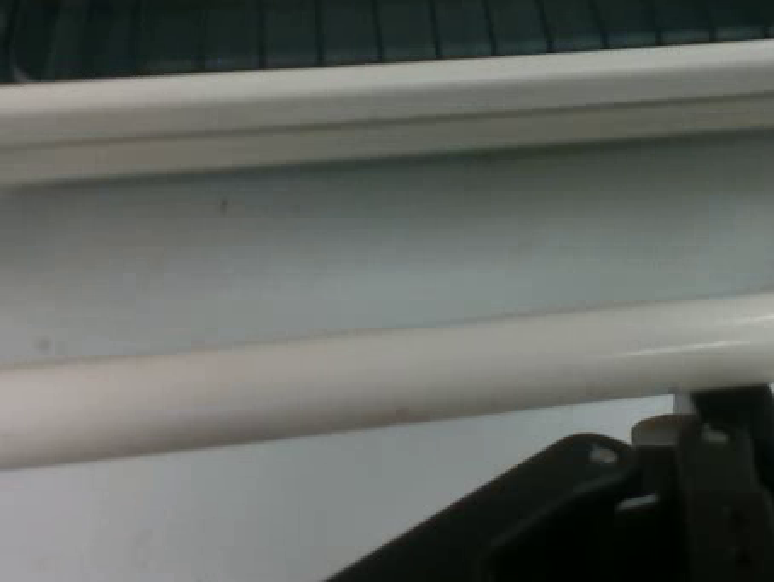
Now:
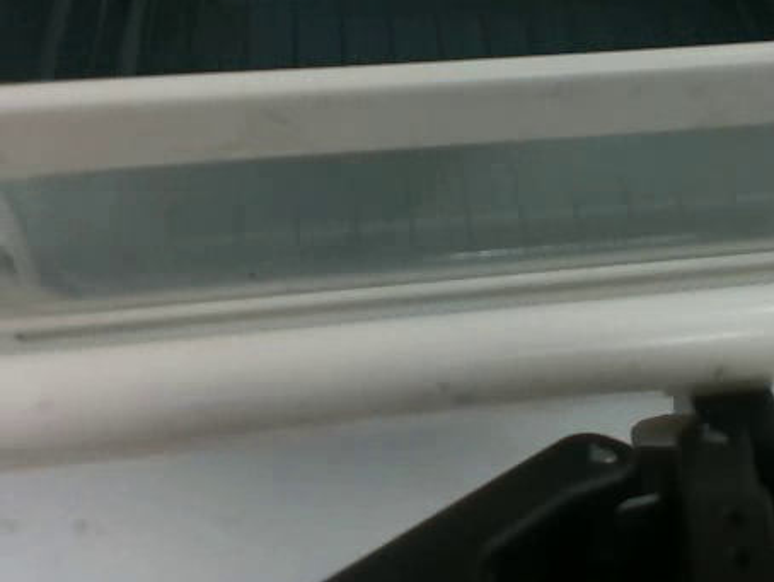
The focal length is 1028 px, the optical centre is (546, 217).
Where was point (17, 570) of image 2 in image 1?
out of view
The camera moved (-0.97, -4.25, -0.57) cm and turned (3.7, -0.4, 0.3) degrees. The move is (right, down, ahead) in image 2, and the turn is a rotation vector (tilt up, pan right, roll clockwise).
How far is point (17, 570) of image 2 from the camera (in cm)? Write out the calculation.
Same point in image 1: out of view, so can't triangulate
Estimated depth: about 35.7 cm
